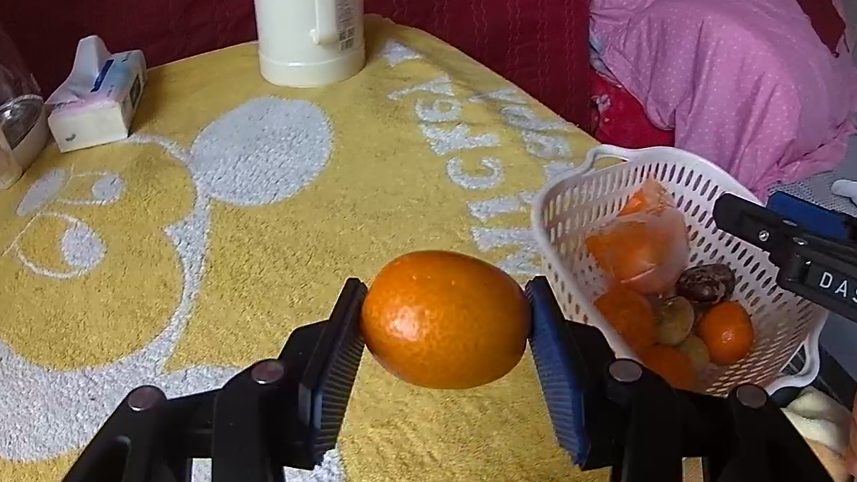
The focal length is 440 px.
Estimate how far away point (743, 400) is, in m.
0.062
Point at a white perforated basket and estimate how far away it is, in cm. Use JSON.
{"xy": [578, 199], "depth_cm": 25.4}
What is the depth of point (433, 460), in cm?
18.0
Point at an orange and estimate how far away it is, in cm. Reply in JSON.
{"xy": [444, 318], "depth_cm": 9.8}
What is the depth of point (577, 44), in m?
1.225
